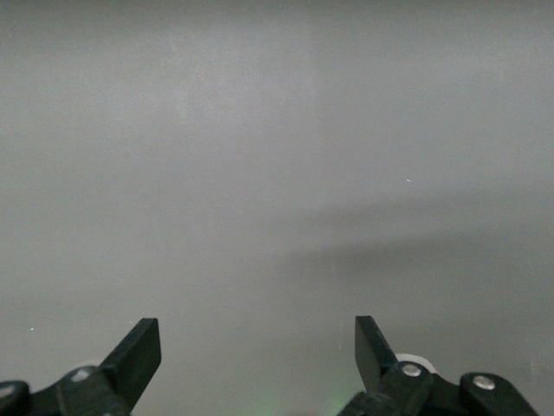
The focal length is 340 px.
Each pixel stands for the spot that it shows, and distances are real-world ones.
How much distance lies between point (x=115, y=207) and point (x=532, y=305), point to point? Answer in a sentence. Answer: The segment joining point (x=115, y=207) and point (x=532, y=305) has a length of 0.76 m.
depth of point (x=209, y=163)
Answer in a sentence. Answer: Looking through the camera, point (x=209, y=163) is about 0.55 m away.
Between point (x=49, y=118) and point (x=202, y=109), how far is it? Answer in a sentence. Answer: The distance from point (x=202, y=109) to point (x=49, y=118) is 0.25 m.
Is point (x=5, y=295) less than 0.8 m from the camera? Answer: yes
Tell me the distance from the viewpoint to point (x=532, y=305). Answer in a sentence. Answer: The range from the camera to point (x=532, y=305) is 0.60 m.
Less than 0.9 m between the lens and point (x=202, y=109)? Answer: yes
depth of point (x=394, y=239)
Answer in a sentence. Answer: The camera's distance to point (x=394, y=239) comes out to 0.57 m.
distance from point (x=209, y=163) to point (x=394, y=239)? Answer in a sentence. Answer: The estimated distance from point (x=394, y=239) to point (x=209, y=163) is 0.34 m.
